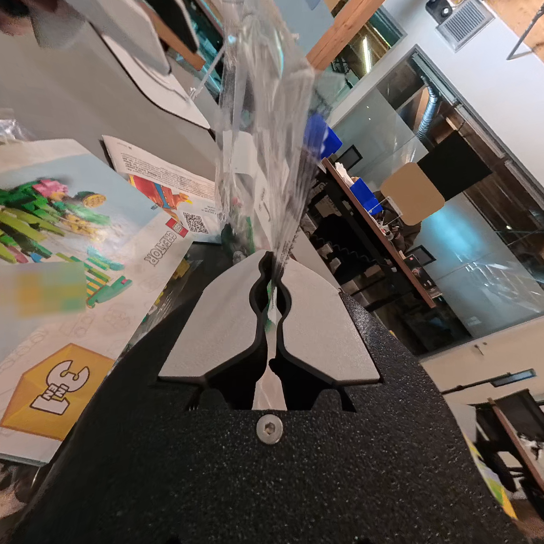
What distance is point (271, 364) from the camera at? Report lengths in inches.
~9 in
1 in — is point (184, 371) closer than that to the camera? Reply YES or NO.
NO
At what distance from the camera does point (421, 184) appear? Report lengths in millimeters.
~1360 mm
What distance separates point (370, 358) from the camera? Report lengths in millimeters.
~69 mm
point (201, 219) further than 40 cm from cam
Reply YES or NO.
NO
